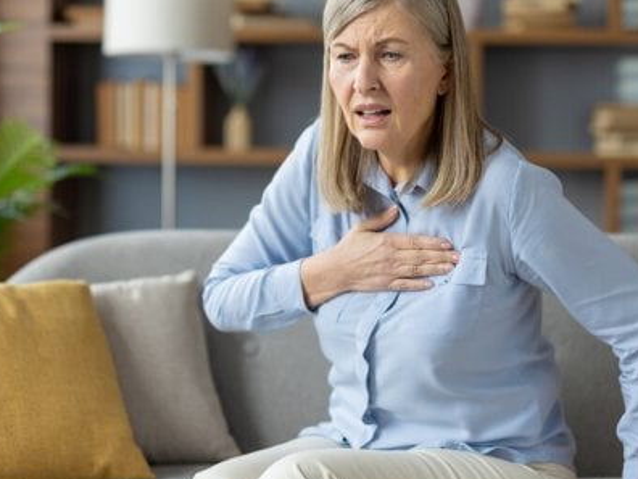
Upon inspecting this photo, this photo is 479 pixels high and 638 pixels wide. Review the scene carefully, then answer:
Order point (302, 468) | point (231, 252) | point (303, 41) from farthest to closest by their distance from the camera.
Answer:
point (303, 41) > point (231, 252) > point (302, 468)

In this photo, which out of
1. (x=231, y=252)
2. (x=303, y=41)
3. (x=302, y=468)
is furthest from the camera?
(x=303, y=41)

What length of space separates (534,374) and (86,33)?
3520mm

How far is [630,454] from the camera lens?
7.49ft

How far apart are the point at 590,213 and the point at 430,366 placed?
3655 mm

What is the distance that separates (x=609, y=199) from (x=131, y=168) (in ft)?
5.93

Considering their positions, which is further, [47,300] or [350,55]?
[47,300]

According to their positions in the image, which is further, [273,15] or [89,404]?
[273,15]

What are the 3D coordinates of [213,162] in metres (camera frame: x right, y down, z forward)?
(-0.38, -0.28, 5.65)

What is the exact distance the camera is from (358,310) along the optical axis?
2.41m

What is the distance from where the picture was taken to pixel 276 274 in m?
2.48

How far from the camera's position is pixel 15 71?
18.4 feet

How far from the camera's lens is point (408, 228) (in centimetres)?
242

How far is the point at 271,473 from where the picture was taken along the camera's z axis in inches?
84.7

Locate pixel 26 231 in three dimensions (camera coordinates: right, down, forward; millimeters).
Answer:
(-1036, -29, 5555)

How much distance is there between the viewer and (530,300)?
2.39m

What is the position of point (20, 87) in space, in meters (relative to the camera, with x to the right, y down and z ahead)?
(-1.07, -0.54, 5.61)

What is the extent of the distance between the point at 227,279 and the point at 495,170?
0.51 metres

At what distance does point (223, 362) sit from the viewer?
10.1 feet

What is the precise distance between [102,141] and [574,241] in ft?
12.0

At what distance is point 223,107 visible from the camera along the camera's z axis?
5.93m

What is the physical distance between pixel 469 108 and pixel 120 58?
12.5 feet
